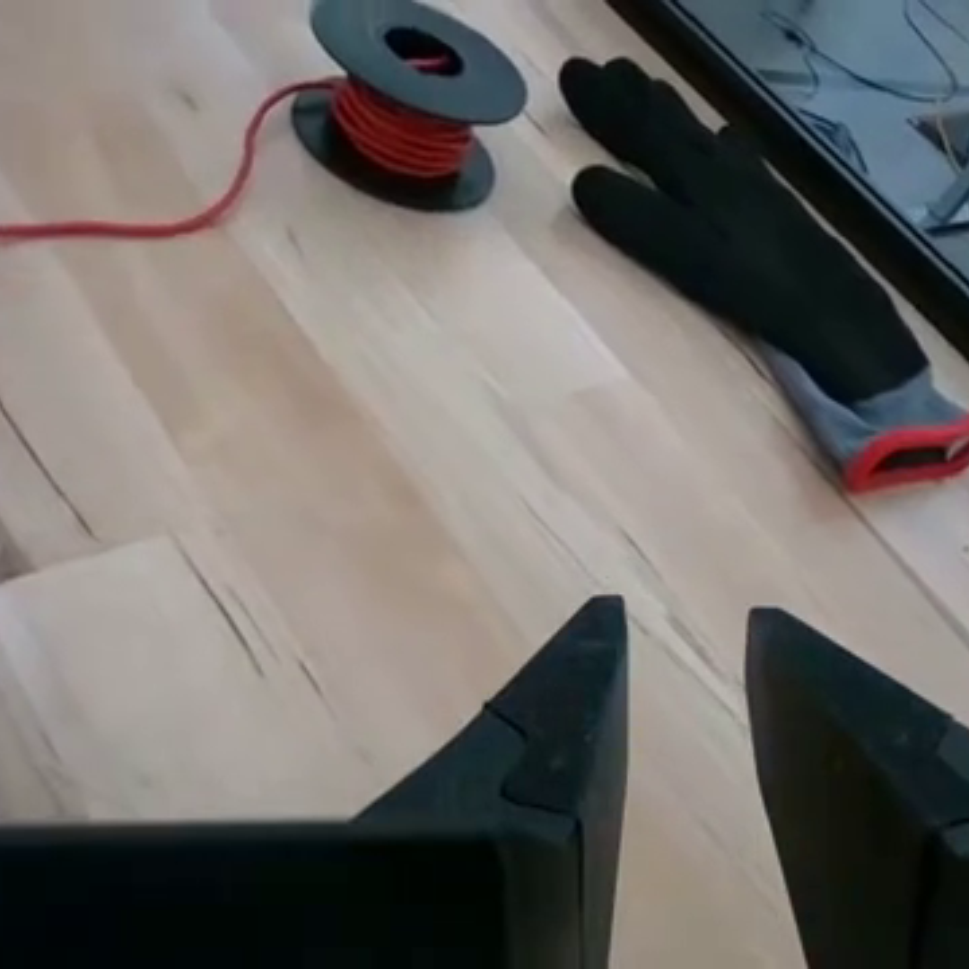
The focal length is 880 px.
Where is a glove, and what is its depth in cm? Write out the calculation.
Position in the image: (755, 243)
Edge pixels: (560, 74), (953, 476)
Size in the image = sqrt((953 - 560)**2 + (476 - 74)**2) = 562 px
True size ~ 22.0 cm
Depth = focal length * true size / size in the image = 880 * 22.0 / 562 = 34.4 cm
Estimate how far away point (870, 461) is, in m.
0.268
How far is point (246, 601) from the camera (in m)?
0.172
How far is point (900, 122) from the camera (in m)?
3.046
